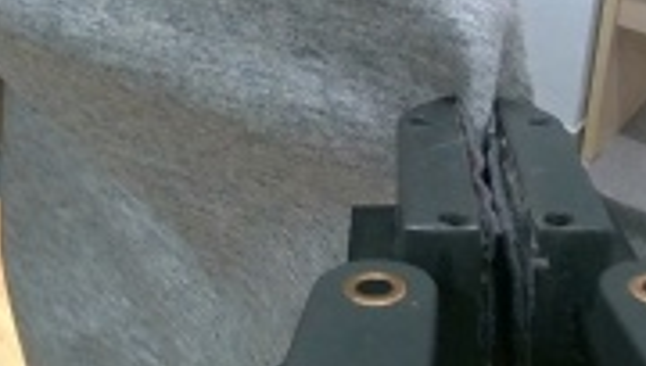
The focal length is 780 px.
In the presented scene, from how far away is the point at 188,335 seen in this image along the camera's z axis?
0.177 meters

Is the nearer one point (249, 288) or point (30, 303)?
point (249, 288)

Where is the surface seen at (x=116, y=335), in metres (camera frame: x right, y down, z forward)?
(-0.046, 0.034, 0.187)

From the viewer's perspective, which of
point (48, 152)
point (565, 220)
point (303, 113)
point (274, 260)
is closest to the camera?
point (565, 220)

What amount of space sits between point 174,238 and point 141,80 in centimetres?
4.4

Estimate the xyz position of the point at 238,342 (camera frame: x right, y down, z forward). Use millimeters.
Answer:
(-17, 33, 171)

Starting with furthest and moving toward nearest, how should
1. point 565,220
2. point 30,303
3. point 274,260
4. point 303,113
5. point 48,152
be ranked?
point 30,303 > point 48,152 > point 274,260 > point 303,113 > point 565,220

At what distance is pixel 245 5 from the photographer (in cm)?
12.3

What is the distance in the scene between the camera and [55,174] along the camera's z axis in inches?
7.06

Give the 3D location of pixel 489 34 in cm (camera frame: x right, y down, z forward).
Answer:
(2.4, -2.2, 11.0)

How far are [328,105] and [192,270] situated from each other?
0.062m

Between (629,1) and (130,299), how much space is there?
132.6 cm

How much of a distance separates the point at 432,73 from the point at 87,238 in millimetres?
100

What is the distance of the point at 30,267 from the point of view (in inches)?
7.69

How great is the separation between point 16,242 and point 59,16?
0.258 ft

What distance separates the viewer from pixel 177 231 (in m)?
0.165

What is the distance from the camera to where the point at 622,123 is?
63.53 inches

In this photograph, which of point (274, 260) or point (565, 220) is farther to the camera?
point (274, 260)

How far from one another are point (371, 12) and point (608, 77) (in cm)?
144.4

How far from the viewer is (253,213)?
14.7 cm

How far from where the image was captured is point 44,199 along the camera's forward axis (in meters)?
0.184

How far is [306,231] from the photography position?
5.59 inches
